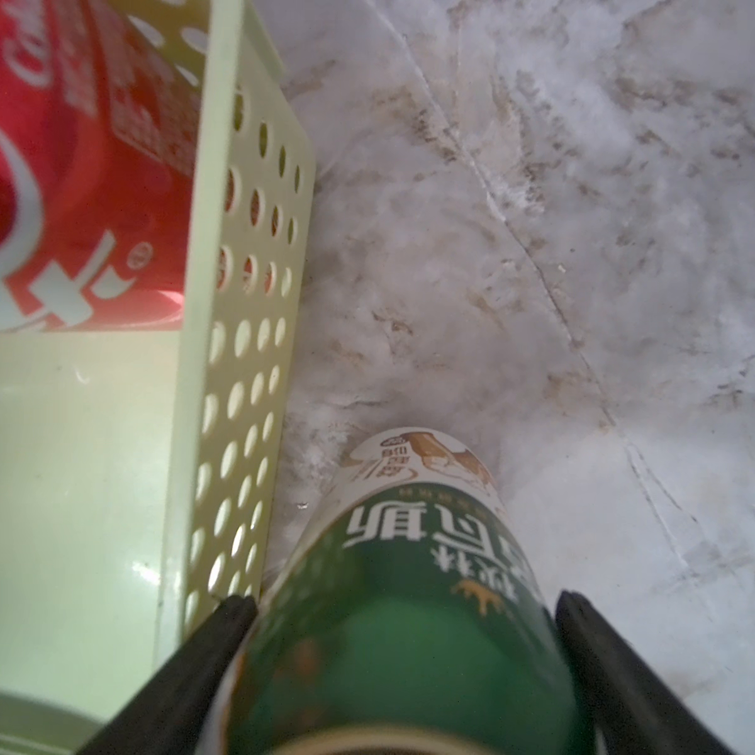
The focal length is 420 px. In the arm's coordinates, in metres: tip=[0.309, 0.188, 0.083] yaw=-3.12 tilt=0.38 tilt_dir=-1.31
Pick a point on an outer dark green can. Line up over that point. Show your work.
Outer dark green can: at (419, 523)
Where the gripper would land: (425, 497)
Offset right in the image ≈ 0.003 m
Offset up in the image ≈ 0.026 m (measured parallel to the ground, though from here the point appears below the landing spot)
Image right, in the arm's axes = (cos(yaw), sin(yaw)) = (cos(-3.12), sin(-3.12)) = (-1.000, -0.022)
Image up, in the arm's axes = (-sin(yaw), cos(yaw)) = (0.022, -1.000)
Move = offset right × image right + offset up × image up = 0.003 × (-1.000, -0.022) + 0.026 × (0.022, -1.000) = (-0.002, -0.026) m
Target = tip + move = (0.309, 0.188) + (-0.002, -0.026) = (0.307, 0.162) m
Length of the move = √((-0.002)² + (-0.026)²) = 0.026 m
Lined up before the move (within 0.02 m)? 0.026 ≥ 0.02, so no
